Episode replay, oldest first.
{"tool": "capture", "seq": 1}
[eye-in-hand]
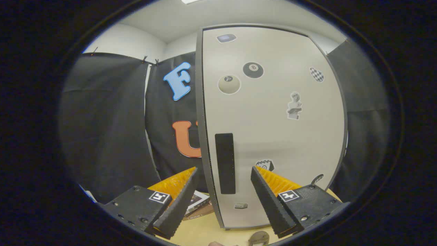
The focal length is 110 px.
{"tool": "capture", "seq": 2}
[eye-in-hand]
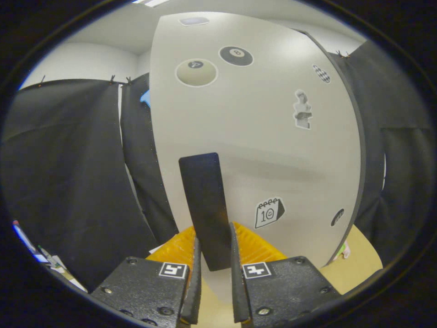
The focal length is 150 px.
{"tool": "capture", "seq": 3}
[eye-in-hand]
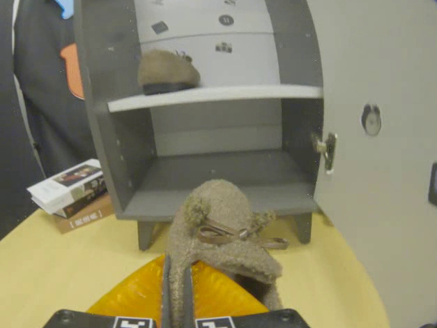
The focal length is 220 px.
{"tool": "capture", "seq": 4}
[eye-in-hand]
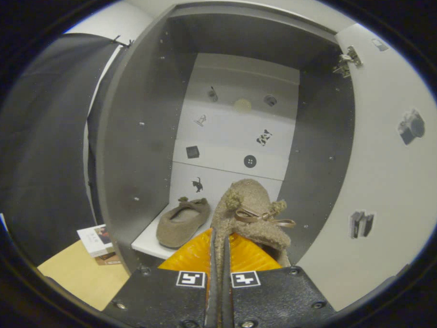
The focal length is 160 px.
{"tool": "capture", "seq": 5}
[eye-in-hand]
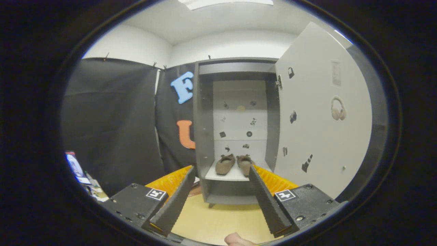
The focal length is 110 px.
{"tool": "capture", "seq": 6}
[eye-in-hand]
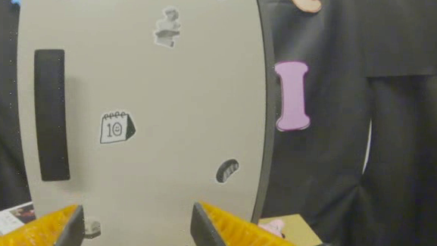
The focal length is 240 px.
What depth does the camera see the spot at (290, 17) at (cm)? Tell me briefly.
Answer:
About 92.2 centimeters.
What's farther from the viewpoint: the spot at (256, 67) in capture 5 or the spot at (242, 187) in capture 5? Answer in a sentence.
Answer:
The spot at (242, 187) in capture 5 is farther.
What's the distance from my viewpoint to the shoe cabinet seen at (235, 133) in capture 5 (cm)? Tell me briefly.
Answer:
Around 69.7 centimeters.
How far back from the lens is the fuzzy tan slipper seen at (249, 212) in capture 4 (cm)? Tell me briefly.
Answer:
14.7 centimeters.
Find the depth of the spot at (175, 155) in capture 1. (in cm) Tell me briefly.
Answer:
Roughly 93.6 centimeters.
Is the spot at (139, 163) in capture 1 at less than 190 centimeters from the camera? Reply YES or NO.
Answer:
YES.
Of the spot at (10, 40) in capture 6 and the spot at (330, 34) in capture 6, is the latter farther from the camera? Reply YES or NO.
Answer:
YES.
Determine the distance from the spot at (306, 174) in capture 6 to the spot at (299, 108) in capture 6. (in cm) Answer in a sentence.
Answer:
The distance is about 33.2 centimeters.
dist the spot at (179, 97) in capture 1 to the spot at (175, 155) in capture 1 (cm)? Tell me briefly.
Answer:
About 59.4 centimeters.
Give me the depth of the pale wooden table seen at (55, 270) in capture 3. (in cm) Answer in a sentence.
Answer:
I'd estimate 33.3 centimeters.
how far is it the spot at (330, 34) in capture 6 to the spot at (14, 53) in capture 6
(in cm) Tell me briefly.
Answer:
About 137.7 centimeters, straight-line.
